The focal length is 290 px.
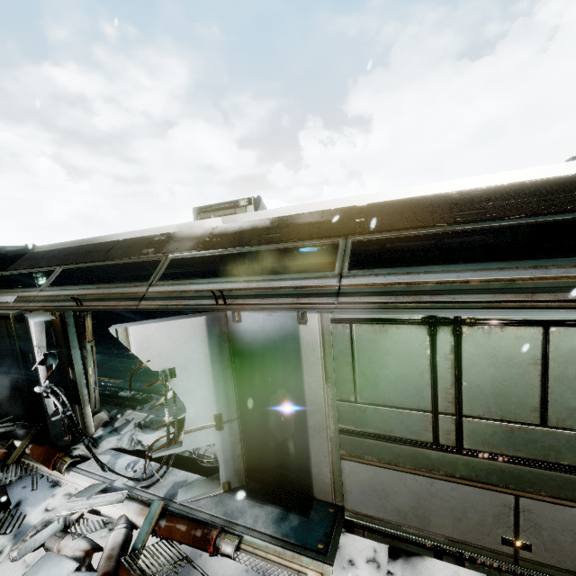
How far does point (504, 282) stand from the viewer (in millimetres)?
3104

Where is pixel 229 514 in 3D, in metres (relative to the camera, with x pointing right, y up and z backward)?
(-0.80, -3.10, -3.95)

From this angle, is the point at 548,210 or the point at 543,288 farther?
the point at 548,210

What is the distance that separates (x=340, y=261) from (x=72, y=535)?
5.14 m

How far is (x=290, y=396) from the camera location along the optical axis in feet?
13.0

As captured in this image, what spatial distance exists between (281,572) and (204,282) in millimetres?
3960

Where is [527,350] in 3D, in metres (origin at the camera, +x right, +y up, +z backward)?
(2.24, -0.58, -2.69)

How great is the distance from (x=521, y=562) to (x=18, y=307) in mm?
9760

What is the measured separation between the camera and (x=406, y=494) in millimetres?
3369

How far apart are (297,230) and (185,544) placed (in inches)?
205

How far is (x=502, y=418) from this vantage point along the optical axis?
2.86 metres

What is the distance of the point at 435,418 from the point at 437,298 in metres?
1.31

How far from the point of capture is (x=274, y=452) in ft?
13.8

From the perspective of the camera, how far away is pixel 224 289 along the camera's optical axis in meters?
4.60

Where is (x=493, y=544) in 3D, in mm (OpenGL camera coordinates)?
(2194, -2731, -3072)

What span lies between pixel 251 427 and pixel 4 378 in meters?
6.71

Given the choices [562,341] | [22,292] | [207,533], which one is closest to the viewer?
[562,341]

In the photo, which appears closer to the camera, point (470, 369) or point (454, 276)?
point (470, 369)

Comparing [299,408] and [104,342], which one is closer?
[299,408]

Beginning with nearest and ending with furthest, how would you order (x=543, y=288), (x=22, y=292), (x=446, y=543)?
1. (x=543, y=288)
2. (x=446, y=543)
3. (x=22, y=292)

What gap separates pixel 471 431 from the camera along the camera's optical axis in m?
2.99

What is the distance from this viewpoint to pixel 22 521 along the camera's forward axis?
439cm

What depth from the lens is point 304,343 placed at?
3.76 m
